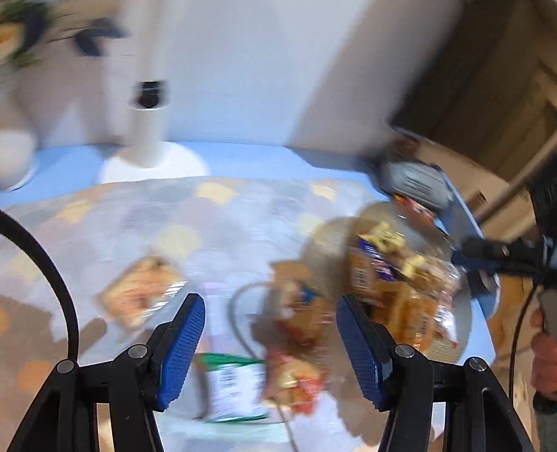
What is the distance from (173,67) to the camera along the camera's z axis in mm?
294

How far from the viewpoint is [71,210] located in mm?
258

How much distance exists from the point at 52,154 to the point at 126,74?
184 mm

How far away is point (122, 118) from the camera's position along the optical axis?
0.331 meters

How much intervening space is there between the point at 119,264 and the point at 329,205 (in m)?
0.329

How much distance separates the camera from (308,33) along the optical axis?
0.308 m

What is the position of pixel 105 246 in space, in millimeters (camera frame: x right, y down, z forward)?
(-200, 23, 257)

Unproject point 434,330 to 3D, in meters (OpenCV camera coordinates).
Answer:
(0.204, 0.133, 0.281)

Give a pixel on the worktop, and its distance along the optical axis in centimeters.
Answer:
(222,160), 42.3 centimeters

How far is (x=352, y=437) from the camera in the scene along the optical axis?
0.238m

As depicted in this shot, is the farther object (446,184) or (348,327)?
(446,184)

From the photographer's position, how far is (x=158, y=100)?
0.884ft

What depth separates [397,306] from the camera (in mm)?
296

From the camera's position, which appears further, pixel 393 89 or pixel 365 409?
pixel 393 89

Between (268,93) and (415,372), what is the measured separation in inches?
16.45

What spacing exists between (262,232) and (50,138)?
0.385 metres

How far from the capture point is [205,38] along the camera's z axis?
0.899ft

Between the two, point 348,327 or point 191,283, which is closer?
point 348,327
